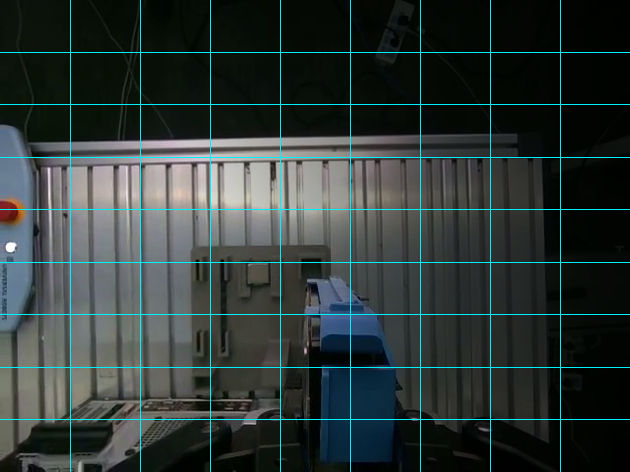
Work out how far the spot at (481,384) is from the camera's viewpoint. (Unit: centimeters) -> About 60cm.
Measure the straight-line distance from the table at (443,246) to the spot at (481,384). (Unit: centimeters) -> approx 22cm
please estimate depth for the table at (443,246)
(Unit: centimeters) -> It's about 60cm away.
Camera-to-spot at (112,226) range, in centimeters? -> 59cm, roughly.
